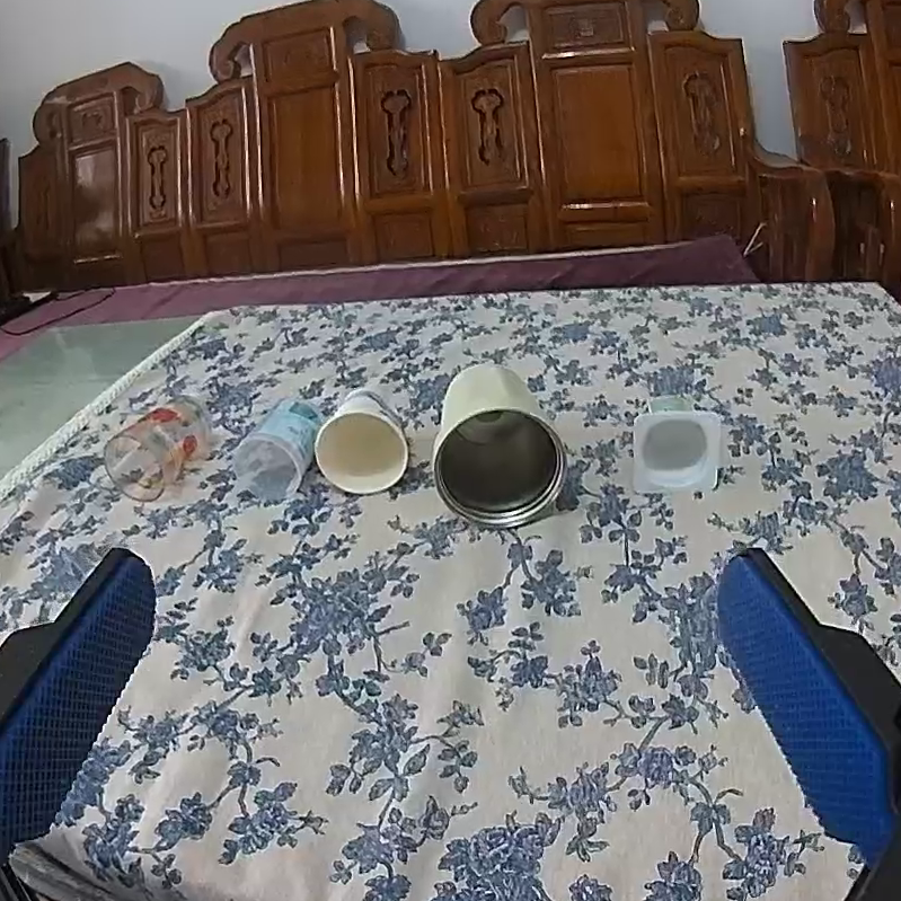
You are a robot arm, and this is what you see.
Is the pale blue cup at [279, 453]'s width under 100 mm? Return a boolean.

true

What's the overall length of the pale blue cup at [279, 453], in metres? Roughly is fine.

0.09 m

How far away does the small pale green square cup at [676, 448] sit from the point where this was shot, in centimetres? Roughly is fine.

48 cm

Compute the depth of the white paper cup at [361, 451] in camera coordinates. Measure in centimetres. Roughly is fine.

54 cm

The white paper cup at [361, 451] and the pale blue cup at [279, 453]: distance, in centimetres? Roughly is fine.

7 cm

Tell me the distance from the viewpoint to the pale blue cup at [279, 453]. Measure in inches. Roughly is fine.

21 in

